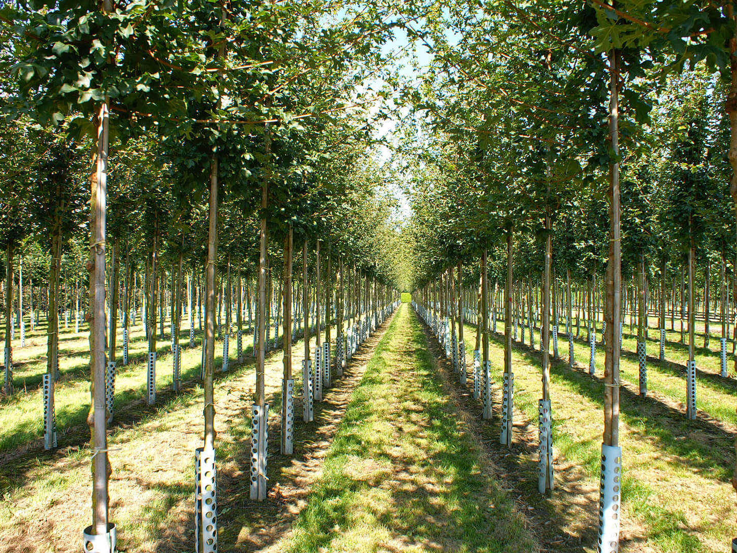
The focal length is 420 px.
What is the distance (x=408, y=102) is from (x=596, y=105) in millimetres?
2026

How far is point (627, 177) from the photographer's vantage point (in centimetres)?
960

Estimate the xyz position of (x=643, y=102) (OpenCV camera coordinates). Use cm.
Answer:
(248, -157, 373)

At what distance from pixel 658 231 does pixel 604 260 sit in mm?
2466

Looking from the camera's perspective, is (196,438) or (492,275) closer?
(196,438)

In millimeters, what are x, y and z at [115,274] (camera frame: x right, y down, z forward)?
(-7102, -66, 12259)

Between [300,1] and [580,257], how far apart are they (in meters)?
14.3

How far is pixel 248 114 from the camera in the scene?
342 cm

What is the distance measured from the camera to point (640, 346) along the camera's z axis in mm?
10222

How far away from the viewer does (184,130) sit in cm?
332

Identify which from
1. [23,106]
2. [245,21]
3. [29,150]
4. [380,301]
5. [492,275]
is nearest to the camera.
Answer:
[23,106]

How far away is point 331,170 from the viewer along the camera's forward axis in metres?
7.65

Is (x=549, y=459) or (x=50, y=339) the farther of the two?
(x=50, y=339)

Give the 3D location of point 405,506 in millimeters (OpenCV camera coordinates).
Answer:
(457, 2774, 5115)

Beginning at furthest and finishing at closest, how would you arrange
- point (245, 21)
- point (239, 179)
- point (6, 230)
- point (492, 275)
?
point (492, 275) > point (6, 230) > point (239, 179) > point (245, 21)

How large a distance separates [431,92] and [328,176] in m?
2.74

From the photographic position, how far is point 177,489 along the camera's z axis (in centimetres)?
566

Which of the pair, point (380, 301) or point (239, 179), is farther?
point (380, 301)

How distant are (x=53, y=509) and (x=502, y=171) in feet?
23.7

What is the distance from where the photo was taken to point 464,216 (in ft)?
25.2

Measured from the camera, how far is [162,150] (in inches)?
175

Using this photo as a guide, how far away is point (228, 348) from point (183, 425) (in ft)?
20.0

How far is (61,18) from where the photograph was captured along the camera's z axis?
2.46 m
